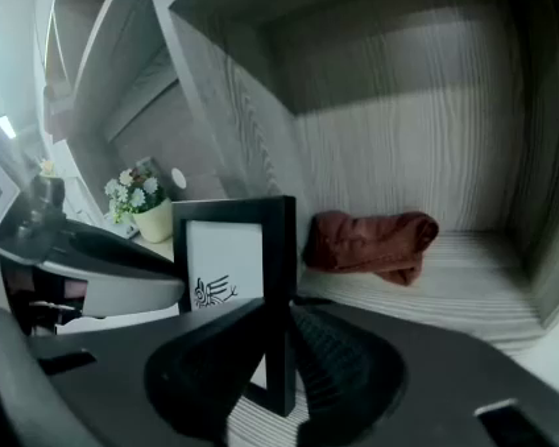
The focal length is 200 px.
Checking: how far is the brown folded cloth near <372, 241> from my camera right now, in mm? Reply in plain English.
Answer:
By my estimate, the brown folded cloth near <372, 241> is 205 mm from the camera.
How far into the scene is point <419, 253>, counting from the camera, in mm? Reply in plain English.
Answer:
The z-distance from the camera to point <419, 253> is 177 mm.
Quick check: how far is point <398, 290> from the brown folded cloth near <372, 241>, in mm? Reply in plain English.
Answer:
The direct distance between point <398, 290> and the brown folded cloth near <372, 241> works out to 57 mm.
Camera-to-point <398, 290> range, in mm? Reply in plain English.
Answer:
The camera sees point <398, 290> at a depth of 178 mm.
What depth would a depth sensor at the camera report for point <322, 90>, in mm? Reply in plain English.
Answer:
Relative to the camera, point <322, 90> sits at a depth of 180 mm.
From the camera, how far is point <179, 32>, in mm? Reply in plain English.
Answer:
The photo places point <179, 32> at a depth of 81 mm.
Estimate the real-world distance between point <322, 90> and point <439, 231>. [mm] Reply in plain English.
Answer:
Between point <322, 90> and point <439, 231>, the distance is 218 mm.
